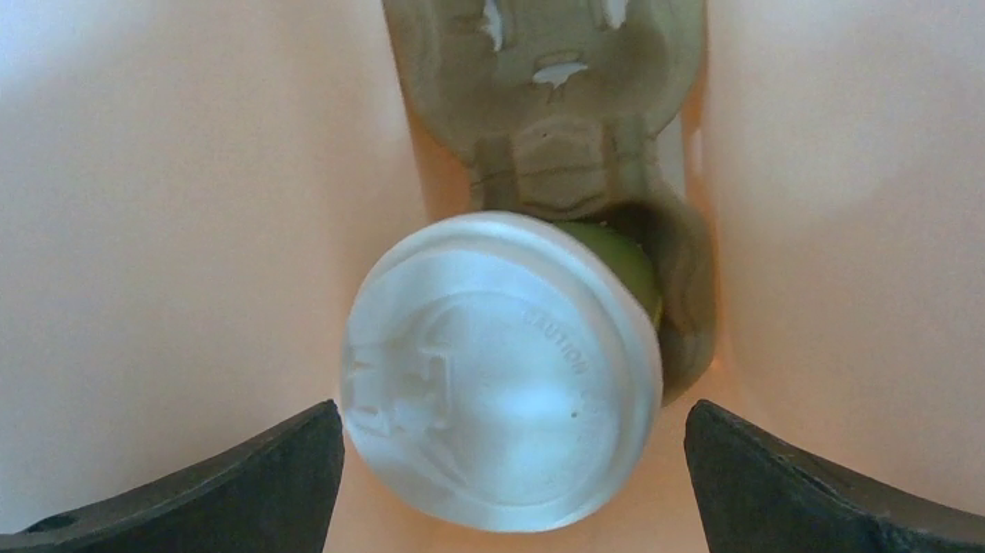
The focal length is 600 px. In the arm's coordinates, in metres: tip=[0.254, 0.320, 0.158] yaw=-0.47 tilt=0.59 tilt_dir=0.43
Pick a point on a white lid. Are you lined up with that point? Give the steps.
White lid: pixel (500, 371)
Going straight down, the gripper lands at: (512, 411)
Offset right in the image ~ -0.005 m
Offset up in the image ~ 0.015 m
Image right, in the arm's axes = (cos(yaw), sin(yaw)) = (cos(-0.47), sin(-0.47)) = (0.892, -0.453)
Image up, in the arm's axes = (-sin(yaw), cos(yaw)) = (0.453, 0.892)
Move = offset right * image right + offset up * image up = -0.005 * (0.892, -0.453) + 0.015 * (0.453, 0.892) = (0.002, 0.016) m
Target = tip + move = (0.254, 0.320) + (0.002, 0.016) = (0.256, 0.336) m
Distance to move = sqrt(0.002**2 + 0.016**2) = 0.016 m
Lined up (within 0.02 m)? 0.016 < 0.02, so yes
